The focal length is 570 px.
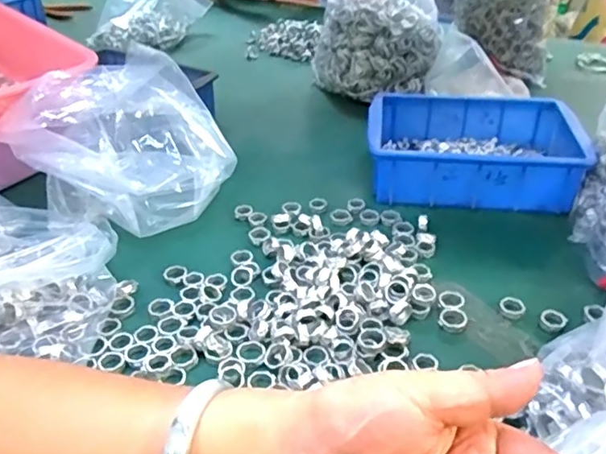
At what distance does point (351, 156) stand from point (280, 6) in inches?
30.41

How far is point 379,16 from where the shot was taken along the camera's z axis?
81.3 centimetres

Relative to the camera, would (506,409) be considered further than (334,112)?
No

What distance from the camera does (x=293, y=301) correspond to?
510mm

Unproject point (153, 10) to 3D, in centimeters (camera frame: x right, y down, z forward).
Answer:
(-28.4, -41.2, 110.4)

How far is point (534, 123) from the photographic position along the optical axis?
748mm

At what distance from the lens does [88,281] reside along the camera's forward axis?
50.9 centimetres

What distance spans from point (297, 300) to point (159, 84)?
284 millimetres

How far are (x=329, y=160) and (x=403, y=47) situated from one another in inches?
8.76

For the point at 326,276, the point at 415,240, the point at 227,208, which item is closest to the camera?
the point at 326,276

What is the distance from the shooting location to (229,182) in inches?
28.09

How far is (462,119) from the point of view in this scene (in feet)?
2.510

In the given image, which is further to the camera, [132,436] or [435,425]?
[132,436]

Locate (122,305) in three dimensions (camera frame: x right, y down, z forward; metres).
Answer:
(-0.162, 0.071, 0.518)

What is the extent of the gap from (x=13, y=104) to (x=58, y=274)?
24.9 cm

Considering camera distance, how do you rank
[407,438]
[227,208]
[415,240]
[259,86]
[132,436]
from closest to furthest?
[407,438]
[132,436]
[415,240]
[227,208]
[259,86]

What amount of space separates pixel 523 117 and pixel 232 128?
0.403 meters

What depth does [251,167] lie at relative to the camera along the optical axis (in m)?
0.764

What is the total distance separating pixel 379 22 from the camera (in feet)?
2.679

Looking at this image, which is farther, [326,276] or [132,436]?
[326,276]

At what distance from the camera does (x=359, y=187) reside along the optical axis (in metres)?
0.716

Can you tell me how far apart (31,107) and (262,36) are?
60.1 centimetres

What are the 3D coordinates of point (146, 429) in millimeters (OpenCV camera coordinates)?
(-66, 85, 241)
